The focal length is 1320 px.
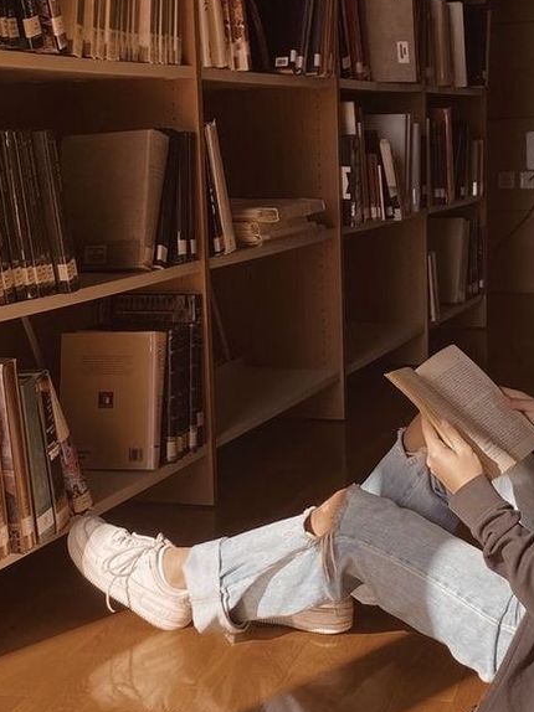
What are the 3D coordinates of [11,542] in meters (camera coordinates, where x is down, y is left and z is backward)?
(0.32, 0.44, -2.30)

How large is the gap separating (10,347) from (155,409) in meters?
0.39

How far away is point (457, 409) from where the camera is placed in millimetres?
1927

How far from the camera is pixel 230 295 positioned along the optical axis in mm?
4019

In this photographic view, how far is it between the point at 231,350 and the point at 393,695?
81.8 inches

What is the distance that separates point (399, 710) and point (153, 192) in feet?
4.12

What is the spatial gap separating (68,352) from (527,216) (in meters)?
3.82

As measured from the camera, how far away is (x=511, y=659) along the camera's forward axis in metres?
1.80

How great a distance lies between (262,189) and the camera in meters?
3.93

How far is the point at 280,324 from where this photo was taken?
3.99 meters

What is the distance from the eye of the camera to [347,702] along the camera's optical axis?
6.62 feet

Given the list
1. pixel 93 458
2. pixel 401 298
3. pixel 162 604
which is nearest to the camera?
pixel 162 604

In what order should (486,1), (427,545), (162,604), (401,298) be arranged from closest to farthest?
(427,545) < (162,604) < (401,298) < (486,1)

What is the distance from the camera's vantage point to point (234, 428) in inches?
127

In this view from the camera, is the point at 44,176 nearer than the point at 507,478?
No

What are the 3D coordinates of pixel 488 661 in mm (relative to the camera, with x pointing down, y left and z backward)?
(441, -319, -1900)

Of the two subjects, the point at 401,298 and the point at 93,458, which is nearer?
the point at 93,458

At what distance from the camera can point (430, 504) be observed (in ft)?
7.17

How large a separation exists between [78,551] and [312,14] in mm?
1799

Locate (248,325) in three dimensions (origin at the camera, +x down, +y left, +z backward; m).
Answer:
(-0.09, 0.05, -4.03)

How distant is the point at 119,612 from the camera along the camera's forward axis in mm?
2423

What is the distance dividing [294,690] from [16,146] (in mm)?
1052

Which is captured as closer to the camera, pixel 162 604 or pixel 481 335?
pixel 162 604
